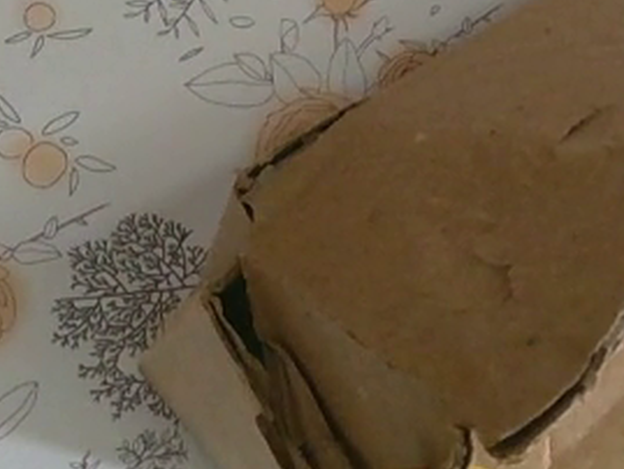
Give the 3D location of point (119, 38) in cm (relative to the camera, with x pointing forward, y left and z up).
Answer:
(26.7, 5.5, 5.7)

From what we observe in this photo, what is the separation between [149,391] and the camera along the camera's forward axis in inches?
10.13

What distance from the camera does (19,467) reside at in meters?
0.247

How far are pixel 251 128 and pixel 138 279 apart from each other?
5.5 cm

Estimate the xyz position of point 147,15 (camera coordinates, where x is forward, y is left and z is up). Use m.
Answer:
(0.270, 0.048, 0.065)

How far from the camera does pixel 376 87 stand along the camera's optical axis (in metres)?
0.286

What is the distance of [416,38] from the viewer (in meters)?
0.291

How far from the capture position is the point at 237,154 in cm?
27.2

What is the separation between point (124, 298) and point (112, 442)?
0.039m

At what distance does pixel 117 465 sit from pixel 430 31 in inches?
6.38

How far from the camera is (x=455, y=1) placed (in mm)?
297

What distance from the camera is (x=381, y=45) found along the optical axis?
0.288m

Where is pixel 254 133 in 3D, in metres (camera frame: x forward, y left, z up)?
(0.273, 0.017, 0.030)

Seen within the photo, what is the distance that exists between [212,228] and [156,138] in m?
0.031

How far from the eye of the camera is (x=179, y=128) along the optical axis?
0.268 metres

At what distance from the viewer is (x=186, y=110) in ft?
0.884

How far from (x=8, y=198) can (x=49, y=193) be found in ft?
0.035
